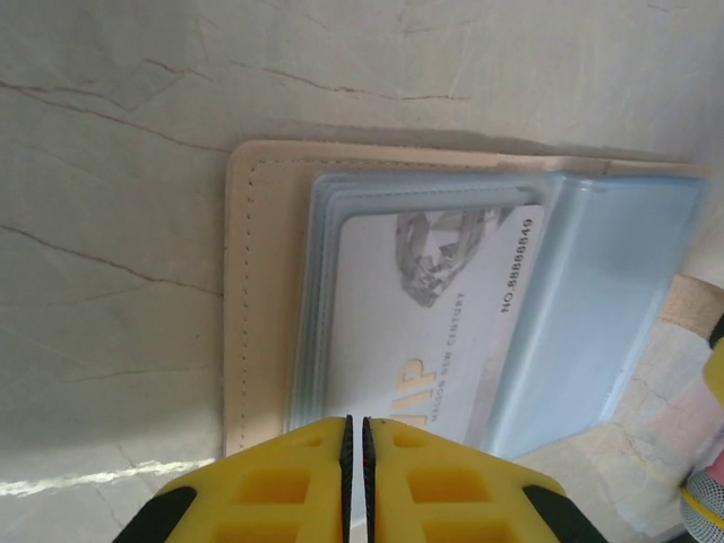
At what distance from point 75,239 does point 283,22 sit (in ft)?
0.157

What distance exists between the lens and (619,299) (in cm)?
15.1

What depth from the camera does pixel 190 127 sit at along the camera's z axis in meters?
0.070

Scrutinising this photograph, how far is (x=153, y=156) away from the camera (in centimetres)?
7.0

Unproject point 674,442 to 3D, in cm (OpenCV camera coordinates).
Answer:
(20.3, 10.8, 28.0)

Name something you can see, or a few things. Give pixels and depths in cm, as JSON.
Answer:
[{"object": "pale plastic card", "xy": [430, 317], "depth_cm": 10.7}, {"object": "card holder", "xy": [255, 294], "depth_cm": 8.8}]

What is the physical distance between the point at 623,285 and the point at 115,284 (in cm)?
15.1

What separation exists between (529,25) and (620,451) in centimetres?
23.4

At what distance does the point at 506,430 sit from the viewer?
151 mm

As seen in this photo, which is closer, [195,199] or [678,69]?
[195,199]

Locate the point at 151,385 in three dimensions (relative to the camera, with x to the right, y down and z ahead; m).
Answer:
(-0.040, 0.022, 0.086)

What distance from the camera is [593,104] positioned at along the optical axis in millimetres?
112

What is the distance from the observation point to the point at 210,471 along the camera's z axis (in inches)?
2.61

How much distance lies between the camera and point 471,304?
11.3cm

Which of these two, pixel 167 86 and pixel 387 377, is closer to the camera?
pixel 167 86

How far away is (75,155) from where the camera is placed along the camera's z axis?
2.55 inches

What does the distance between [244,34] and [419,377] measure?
86 millimetres

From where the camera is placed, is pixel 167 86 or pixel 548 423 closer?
pixel 167 86
